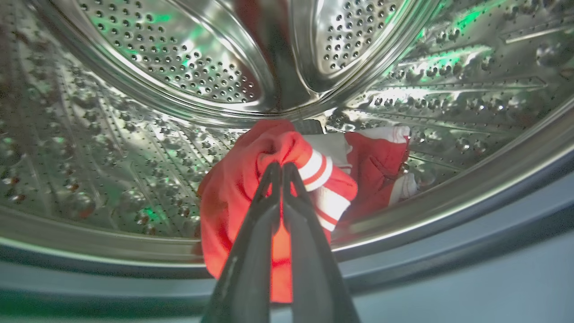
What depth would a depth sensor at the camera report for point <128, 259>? 148mm.
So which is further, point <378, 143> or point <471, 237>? Point <378, 143>.
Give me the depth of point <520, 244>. 107mm.
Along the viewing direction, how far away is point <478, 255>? 120mm.
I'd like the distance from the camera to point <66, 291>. 117mm.
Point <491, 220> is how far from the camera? 121mm.
